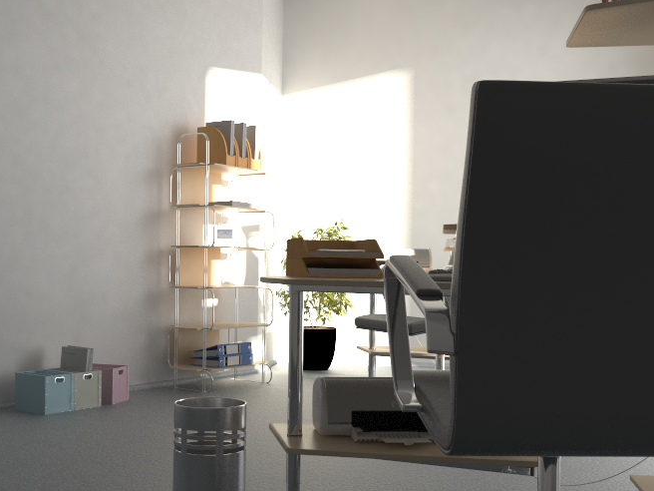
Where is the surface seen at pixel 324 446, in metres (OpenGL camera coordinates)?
(-0.01, -0.54, -2.36)

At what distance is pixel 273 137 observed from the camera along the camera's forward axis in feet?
22.4

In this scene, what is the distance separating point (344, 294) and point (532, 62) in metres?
2.30

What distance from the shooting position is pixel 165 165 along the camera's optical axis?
5549mm

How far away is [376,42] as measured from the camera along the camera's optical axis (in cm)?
706

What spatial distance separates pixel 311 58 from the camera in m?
7.12

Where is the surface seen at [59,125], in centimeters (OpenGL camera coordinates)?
(-149, 67, -486)

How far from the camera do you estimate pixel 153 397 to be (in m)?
5.00

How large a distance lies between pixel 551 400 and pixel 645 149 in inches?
16.4

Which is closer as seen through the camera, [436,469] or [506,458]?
[506,458]

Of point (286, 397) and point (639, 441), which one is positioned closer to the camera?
point (639, 441)

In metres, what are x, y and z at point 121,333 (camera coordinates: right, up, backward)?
(-1.23, -0.53, -5.23)

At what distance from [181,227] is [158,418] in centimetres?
167

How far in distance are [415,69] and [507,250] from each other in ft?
19.0

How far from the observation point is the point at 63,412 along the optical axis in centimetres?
443

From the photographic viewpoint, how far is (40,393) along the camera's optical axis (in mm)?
4372

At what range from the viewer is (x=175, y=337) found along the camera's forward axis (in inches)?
221

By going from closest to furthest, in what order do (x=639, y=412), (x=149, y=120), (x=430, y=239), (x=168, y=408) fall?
(x=639, y=412)
(x=168, y=408)
(x=149, y=120)
(x=430, y=239)

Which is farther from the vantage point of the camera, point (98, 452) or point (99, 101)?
point (99, 101)

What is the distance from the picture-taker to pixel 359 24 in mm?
7080

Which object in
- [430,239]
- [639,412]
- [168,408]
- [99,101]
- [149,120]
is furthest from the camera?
[430,239]

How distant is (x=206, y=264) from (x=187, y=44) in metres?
1.48

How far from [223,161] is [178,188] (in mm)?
325
